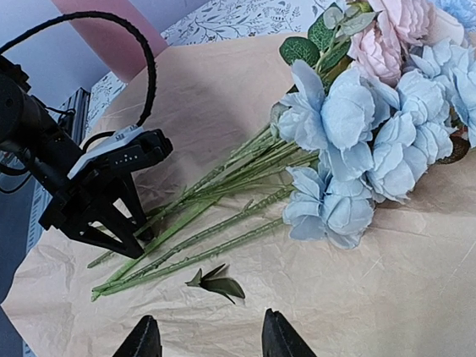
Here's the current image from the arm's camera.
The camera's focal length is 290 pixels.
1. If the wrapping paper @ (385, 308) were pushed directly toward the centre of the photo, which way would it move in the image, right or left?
Left.
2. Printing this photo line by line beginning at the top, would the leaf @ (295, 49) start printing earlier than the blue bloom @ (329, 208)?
Yes.
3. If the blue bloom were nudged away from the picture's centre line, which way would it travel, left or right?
Right.
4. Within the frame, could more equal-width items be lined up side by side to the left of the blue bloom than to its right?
Yes.
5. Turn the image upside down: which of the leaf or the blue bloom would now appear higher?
The blue bloom.
